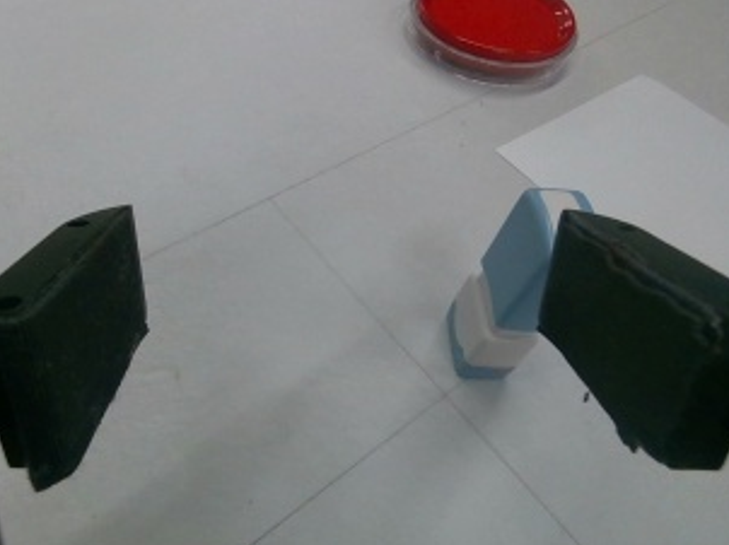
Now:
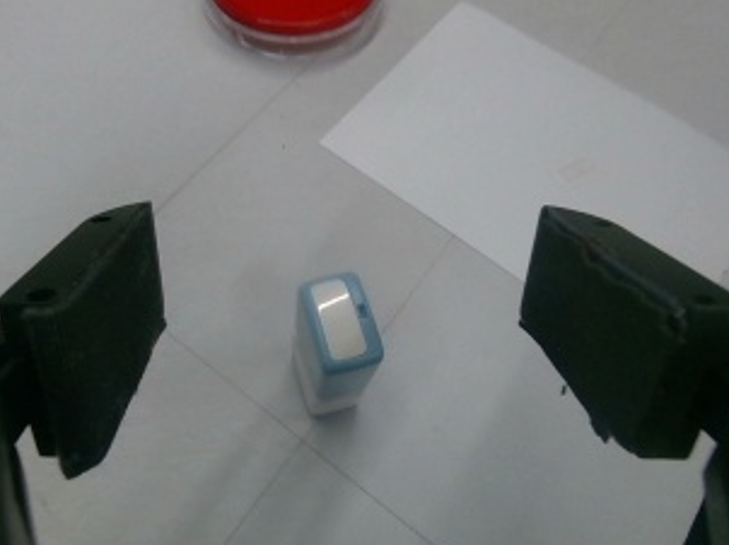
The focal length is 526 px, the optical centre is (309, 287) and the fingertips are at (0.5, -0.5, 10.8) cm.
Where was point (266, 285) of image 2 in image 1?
[429, 250]
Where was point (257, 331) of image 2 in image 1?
[415, 285]
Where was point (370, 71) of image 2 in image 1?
[550, 107]
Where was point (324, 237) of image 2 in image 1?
[491, 224]
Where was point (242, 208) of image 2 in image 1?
[416, 182]
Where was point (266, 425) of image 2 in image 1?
[410, 370]
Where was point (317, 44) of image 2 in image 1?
[505, 71]
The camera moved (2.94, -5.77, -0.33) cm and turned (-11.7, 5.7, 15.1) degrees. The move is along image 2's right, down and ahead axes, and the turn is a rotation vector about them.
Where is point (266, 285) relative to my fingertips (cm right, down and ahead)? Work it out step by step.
In image 1: (429, 250)
Lens distortion: small
Without the rotation = (429, 250) rotated by (11.7, -5.7, -15.1) degrees = (351, 117)
Shift in y = 117 - 285 = -168 px
Pixels from centre = 117 - 287 = -170 px
Depth = (focal length * move down - pixels from centre * move ahead) / shift = (526 * (-5.77) - (-170) * (-0.33)) / (-168) = (-3035.02 - 56.1) / (-168) = -3091.12 / (-168) = 18.4 cm
Right of the camera = (x - centre x) * depth / focal length = (266 - 309) * 18.4 / 526 = -1.5 cm
Down from the camera = (y - centre y) * depth / focal length = (285 - 287) * 18.4 / 526 = -0.1 cm
Offset = (right, down, depth) - fingertips = (-1.5, -0.1, 18.4) - (0.5, -0.5, 10.8) = (-2.0, 0.4, 7.6) cm
Between the fingers? no
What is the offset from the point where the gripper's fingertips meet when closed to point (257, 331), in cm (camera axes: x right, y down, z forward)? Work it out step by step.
In image 1: (415, 285)
Lens distortion: small
Without the rotation = (415, 285) rotated by (11.7, -5.7, -15.1) degrees = (345, 157)
Shift in y = 157 - 331 = -174 px
Pixels from centre = 157 - 287 = -130 px
Depth = (focal length * move down - pixels from centre * move ahead) / shift = (526 * (-5.77) - (-130) * (-0.33)) / (-174) = (-3035.02 - 42.9) / (-174) = -3077.92 / (-174) = 17.7 cm
Right of the camera = (x - centre x) * depth / focal length = (257 - 309) * 17.7 / 526 = -1.7 cm
Down from the camera = (y - centre y) * depth / focal length = (331 - 287) * 17.7 / 526 = 1.5 cm
Offset = (right, down, depth) - fingertips = (-1.7, 1.5, 17.7) - (0.5, -0.5, 10.8) = (-2.2, 2.0, 6.9) cm
Between the fingers? no
